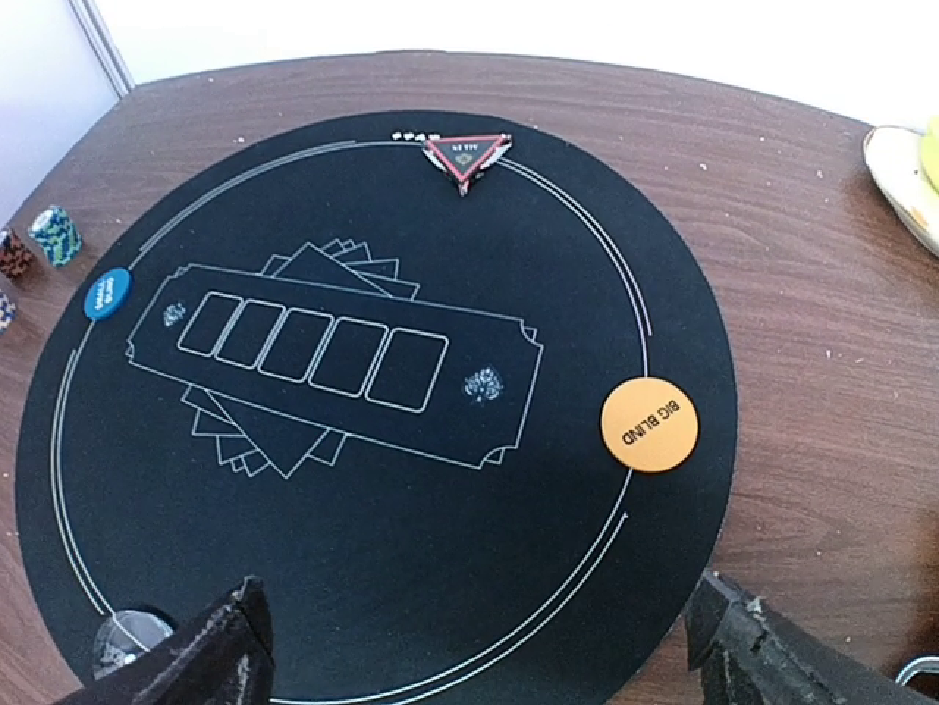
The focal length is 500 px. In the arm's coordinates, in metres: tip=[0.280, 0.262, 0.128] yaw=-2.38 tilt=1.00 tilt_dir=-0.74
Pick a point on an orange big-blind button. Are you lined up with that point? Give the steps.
Orange big-blind button: at (649, 425)
Spot straight below the gripper: (512, 628)
Error right in the picture ≈ 0.069 m
Error up in the picture ≈ 0.090 m
Picture right, in the arm's axes = (cos(yaw), sin(yaw)) = (cos(-2.38), sin(-2.38)) = (-0.724, -0.690)
Picture up, in the arm's axes = (-sin(yaw), cos(yaw)) = (0.690, -0.724)
Move = error right · picture right + error up · picture up = 0.069 · (-0.724, -0.690) + 0.090 · (0.690, -0.724) = (0.012, -0.113) m
Target = tip + move = (0.280, 0.262) + (0.012, -0.113) = (0.292, 0.149) m
Distance to move = √(0.012² + (-0.113)²) = 0.114 m
Lined up (within 0.02 m)? 0.114 ≥ 0.02, so no
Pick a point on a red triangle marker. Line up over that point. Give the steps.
Red triangle marker: at (467, 156)
Spot straight below the gripper: (512, 628)
Error right in the picture ≈ -0.019 m
Error up in the picture ≈ 0.296 m
Picture right, in the arm's axes = (cos(yaw), sin(yaw)) = (cos(-2.38), sin(-2.38)) = (-0.724, -0.690)
Picture up, in the arm's axes = (-sin(yaw), cos(yaw)) = (0.690, -0.724)
Move = error right · picture right + error up · picture up = -0.019 · (-0.724, -0.690) + 0.296 · (0.690, -0.724) = (0.218, -0.201) m
Target = tip + move = (0.280, 0.262) + (0.218, -0.201) = (0.498, 0.061) m
Distance to move = √(0.218² + (-0.201)²) = 0.297 m
Lined up already (within 0.02 m)? 0.297 ≥ 0.02, so no
